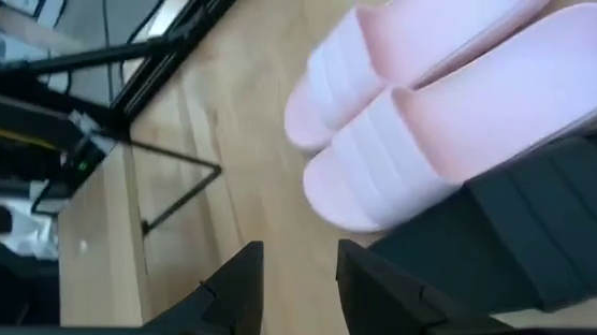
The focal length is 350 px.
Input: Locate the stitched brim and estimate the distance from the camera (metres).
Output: I can't find the stitched brim in this picture.
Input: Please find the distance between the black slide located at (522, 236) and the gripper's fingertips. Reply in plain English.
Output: It measures 0.174 m.
